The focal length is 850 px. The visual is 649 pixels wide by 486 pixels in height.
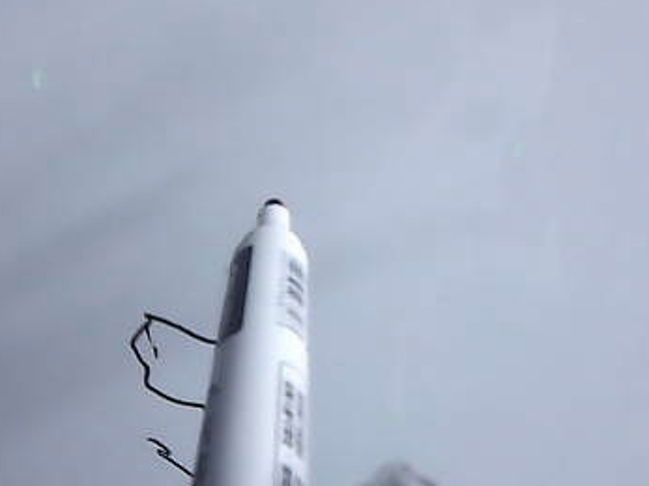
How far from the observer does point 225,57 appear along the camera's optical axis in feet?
1.20

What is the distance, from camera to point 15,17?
383 mm

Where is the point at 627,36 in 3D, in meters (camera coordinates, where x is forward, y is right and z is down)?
(0.319, 0.115, -0.078)

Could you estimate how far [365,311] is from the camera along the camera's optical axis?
41.0cm

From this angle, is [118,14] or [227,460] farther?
[118,14]

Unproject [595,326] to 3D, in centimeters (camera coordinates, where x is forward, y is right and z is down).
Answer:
(38.2, 12.1, 3.7)

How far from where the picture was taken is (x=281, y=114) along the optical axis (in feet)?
1.22

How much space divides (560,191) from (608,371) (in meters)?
0.09

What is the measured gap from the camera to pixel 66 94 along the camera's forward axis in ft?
1.30

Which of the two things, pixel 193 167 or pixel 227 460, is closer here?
pixel 227 460

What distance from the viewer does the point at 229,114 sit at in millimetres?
378

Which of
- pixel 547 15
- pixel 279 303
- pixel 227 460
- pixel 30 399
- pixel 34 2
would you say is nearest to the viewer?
pixel 227 460

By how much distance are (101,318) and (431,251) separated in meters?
0.18

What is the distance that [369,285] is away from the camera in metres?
0.40

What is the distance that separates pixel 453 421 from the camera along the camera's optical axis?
1.403 ft

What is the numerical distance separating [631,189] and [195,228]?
199 millimetres

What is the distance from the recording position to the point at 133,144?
39.8 centimetres

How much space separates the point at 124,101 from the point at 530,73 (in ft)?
0.60

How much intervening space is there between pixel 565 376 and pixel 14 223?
0.930ft

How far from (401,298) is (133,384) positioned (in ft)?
0.54

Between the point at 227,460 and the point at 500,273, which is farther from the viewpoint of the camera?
the point at 500,273

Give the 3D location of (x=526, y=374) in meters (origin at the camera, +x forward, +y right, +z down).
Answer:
(0.404, 0.095, 0.062)

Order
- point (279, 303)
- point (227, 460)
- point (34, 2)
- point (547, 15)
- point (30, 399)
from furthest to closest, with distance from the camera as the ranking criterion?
point (30, 399) → point (34, 2) → point (547, 15) → point (279, 303) → point (227, 460)
